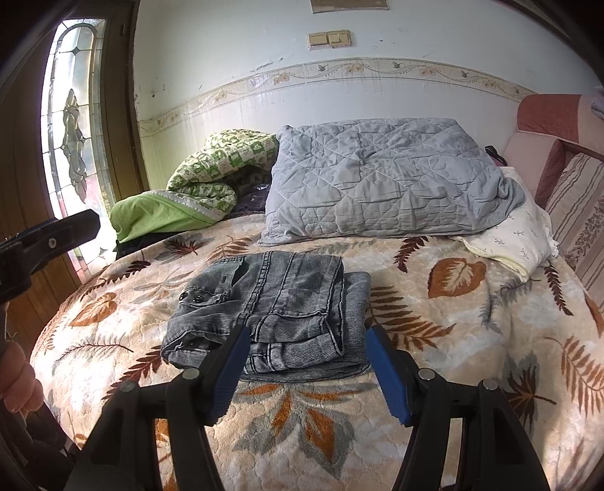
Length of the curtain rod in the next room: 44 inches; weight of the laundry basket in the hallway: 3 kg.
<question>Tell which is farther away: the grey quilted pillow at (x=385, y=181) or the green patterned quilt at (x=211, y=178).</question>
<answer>Probably the green patterned quilt.</answer>
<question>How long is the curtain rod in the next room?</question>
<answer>44 inches</answer>
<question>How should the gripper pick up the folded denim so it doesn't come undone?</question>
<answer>Grip all the folded layers together and lift slowly, keeping the stack level.</answer>
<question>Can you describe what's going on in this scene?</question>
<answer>A two-fingered gripper is facing a bed or similar soft surface with a leaf-print cover, where a folded piece of denim lies in the middle. Behind it are a large grey quilted bundle and a green and white patterned one, against a pale wall with a decorative border. Light comes in through a decorative glass panel on the left, and striped and reddish upholstery shows on the right.</answer>
